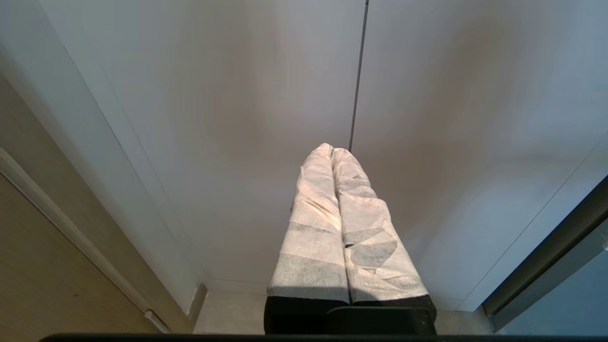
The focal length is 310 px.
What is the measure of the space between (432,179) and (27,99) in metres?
0.773

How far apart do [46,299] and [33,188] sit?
0.768ft

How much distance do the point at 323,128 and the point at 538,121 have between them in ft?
1.259

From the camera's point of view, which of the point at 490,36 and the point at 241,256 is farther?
the point at 241,256

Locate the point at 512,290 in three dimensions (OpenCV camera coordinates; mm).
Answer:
(620, 344, 907)

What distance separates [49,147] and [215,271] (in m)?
0.721

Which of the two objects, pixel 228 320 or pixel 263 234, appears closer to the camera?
pixel 263 234

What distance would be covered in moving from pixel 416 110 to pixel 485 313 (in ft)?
2.890

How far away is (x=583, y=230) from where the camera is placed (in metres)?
0.691

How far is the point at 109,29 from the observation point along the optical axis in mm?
540

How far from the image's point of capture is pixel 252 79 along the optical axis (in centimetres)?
56.7

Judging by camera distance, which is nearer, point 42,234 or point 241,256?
point 42,234

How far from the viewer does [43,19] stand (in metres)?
0.534

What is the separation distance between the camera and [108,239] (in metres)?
0.740

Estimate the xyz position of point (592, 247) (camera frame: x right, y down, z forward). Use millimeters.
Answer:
(631, 160, 668)

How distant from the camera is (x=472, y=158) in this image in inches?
24.35

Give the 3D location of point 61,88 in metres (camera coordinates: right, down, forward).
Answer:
(-0.453, -0.162, 0.581)

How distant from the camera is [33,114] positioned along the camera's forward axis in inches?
21.15

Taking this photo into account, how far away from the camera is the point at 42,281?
61.0 centimetres

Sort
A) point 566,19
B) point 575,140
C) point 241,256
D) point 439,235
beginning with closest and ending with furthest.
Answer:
point 566,19, point 575,140, point 439,235, point 241,256

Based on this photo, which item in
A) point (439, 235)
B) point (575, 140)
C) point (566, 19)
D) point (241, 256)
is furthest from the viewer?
point (241, 256)

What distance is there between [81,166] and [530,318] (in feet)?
3.942

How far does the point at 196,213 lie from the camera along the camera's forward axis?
89.7cm
